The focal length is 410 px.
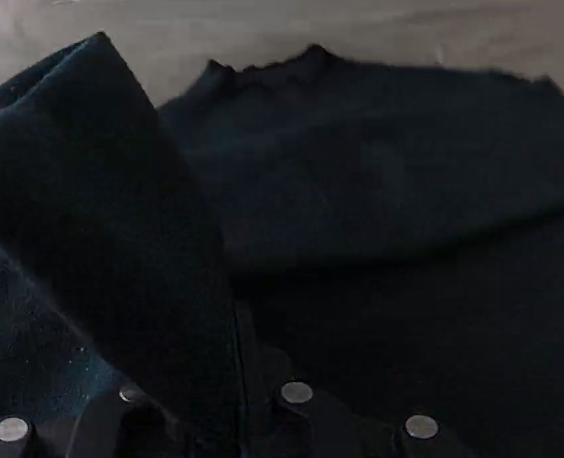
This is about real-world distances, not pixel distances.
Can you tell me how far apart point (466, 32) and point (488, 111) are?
0.193 m

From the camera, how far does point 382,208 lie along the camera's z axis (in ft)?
0.660

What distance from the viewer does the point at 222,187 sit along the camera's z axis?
0.653 feet

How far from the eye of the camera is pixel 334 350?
15.8 centimetres

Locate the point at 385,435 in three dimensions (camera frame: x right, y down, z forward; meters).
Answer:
(0.022, 0.041, 0.074)

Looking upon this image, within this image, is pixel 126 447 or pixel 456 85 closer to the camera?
pixel 126 447

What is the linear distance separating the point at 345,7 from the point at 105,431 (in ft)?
1.650

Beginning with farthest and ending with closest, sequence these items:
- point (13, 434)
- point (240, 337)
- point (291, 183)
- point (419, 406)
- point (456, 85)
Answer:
point (456, 85) > point (291, 183) > point (419, 406) > point (240, 337) > point (13, 434)

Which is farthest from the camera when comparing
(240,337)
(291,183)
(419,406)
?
(291,183)

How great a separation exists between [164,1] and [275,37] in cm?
21.9

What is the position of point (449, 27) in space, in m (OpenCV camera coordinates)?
(0.210, -0.231, 0.422)

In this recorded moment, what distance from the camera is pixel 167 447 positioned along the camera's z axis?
0.227ft

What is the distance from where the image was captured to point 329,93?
299 millimetres

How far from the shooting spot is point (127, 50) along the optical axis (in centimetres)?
36.3

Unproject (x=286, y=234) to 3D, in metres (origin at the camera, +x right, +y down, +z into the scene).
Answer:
(0.002, 0.003, 0.185)

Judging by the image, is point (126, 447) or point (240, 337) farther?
point (240, 337)

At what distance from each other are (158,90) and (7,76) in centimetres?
19.4

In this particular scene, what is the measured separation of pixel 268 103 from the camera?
281 millimetres

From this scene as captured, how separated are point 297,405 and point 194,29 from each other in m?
0.415

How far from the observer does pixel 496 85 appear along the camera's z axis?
327 millimetres

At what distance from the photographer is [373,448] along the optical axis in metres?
0.071

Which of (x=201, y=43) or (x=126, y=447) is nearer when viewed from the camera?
(x=126, y=447)

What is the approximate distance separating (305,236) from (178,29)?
1.088 ft
